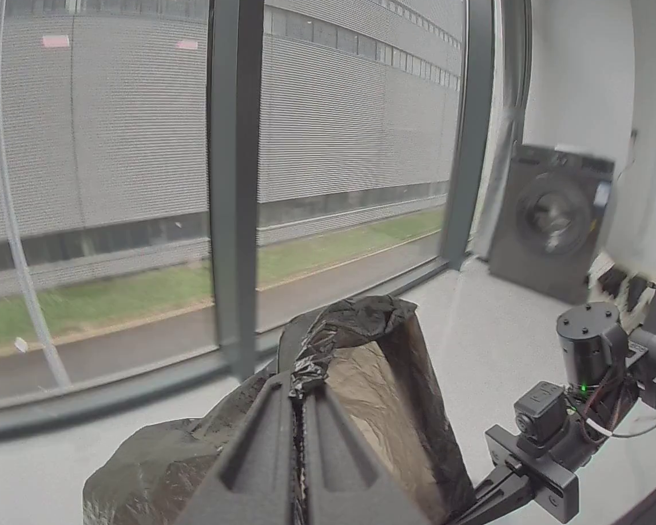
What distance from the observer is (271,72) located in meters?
0.703

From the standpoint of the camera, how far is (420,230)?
1580 millimetres

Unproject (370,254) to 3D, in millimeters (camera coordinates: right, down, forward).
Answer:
(194, -33, 1340)

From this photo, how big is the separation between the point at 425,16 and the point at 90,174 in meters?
1.444

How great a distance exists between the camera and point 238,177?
2.104 feet

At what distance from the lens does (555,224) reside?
1357 millimetres

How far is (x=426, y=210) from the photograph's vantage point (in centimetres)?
155.3

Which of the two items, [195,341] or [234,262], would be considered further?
[195,341]

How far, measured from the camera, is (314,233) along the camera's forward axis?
104.8cm

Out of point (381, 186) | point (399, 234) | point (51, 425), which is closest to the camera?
point (51, 425)

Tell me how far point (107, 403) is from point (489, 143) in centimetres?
219.1

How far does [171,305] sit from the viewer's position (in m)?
0.782

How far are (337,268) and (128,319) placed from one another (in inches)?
31.08

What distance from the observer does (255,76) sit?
0.573 m

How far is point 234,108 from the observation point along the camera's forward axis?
572mm

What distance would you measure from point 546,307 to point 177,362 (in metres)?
1.795

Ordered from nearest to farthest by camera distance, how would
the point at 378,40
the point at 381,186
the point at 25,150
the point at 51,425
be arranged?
the point at 25,150, the point at 51,425, the point at 378,40, the point at 381,186

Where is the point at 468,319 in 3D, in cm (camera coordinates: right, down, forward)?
(67.8, 28.4, 138.3)

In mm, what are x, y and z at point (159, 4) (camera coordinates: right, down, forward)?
(-372, -577, 443)

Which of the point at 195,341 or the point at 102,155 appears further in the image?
the point at 195,341

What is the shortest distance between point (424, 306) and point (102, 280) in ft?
4.451

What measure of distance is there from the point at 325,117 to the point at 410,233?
0.830m

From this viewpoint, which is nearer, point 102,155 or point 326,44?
point 102,155
